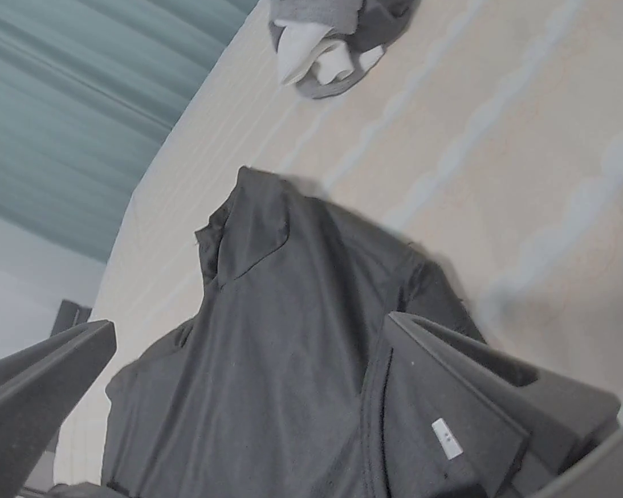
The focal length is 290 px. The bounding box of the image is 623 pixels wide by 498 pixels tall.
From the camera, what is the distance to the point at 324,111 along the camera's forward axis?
0.962 feet

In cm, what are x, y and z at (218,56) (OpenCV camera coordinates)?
(-44.8, -97.2, 123.3)

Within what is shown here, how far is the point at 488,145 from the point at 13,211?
2795mm

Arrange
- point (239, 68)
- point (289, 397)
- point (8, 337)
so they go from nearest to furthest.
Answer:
point (289, 397) → point (239, 68) → point (8, 337)

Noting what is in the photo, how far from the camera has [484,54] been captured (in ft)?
0.543

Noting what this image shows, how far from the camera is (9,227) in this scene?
1.649 m

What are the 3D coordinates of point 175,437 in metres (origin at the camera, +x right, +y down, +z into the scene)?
(-0.129, 0.207, 0.275)

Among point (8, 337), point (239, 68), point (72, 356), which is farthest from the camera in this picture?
point (8, 337)

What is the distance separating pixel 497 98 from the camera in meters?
0.156

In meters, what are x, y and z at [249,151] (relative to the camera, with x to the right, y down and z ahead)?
(-0.089, -0.142, 0.411)

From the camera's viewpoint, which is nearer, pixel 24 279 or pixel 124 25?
pixel 124 25

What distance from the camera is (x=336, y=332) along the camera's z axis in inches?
7.31

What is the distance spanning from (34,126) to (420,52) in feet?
6.814

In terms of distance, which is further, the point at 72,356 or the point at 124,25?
the point at 124,25

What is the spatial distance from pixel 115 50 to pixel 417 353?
172.5 centimetres

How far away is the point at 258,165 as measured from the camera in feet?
1.208

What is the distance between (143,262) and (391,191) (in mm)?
661

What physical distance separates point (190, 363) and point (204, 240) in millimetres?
140

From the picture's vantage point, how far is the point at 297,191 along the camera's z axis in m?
0.245

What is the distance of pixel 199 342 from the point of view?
0.993ft

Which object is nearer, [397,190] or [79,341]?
[79,341]

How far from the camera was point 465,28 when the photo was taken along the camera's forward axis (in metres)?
0.180

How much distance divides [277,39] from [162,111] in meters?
1.410
